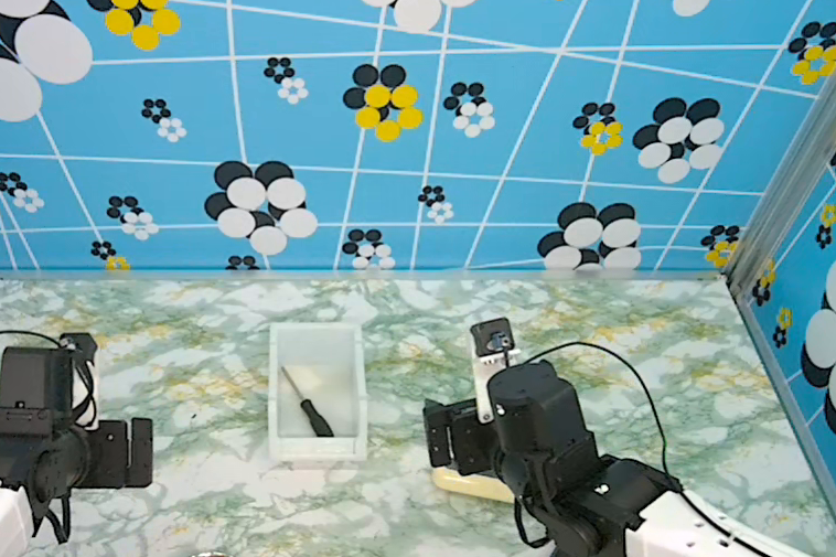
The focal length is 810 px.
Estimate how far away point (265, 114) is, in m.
1.063
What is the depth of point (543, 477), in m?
0.658
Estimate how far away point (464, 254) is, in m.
1.246
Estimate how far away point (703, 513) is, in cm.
56.7
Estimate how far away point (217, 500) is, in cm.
99.2
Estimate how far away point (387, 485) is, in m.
0.996
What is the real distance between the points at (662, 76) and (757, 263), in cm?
36.0
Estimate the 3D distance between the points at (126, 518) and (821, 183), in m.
1.001
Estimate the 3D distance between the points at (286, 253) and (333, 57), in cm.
32.7
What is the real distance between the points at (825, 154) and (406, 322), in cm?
58.2
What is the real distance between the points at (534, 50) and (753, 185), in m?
0.402
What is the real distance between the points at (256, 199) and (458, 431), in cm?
54.3
